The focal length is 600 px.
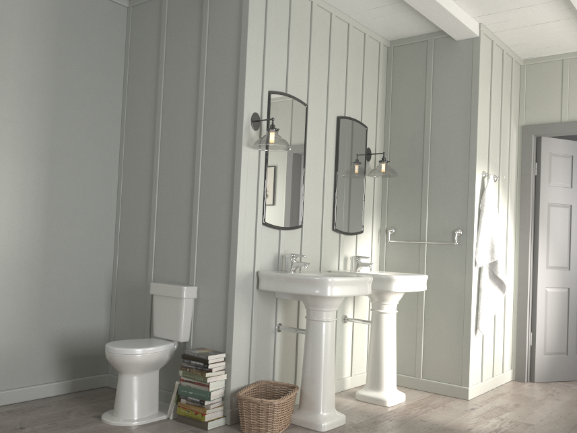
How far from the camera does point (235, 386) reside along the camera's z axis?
11.4 feet

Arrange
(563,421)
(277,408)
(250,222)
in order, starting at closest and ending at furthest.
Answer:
(277,408), (250,222), (563,421)

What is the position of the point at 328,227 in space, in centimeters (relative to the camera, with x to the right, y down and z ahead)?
(28, 8, 429)

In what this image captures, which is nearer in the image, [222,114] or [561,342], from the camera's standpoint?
[222,114]

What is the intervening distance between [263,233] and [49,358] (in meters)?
1.63

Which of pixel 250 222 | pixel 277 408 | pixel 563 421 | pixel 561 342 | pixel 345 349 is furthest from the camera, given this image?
pixel 561 342

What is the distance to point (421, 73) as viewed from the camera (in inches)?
189

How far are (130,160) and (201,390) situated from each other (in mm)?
1712

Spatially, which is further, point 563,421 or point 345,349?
point 345,349

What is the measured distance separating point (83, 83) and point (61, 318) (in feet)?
5.22

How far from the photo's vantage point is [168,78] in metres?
3.97

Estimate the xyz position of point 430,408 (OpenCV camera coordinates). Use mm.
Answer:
(964, 1308, 4117)

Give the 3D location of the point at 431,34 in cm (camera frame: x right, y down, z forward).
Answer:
(112, -143, 476)

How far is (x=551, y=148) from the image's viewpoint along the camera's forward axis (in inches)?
209

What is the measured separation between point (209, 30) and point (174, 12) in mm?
390

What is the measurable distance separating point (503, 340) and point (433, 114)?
196 centimetres

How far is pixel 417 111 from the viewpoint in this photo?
481cm

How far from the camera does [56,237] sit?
3827 millimetres

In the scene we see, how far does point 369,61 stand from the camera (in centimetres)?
475

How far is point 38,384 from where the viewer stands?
372 centimetres

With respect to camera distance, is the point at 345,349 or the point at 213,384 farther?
the point at 345,349

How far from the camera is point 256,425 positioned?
3278 mm

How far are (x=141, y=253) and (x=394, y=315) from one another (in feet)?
5.97
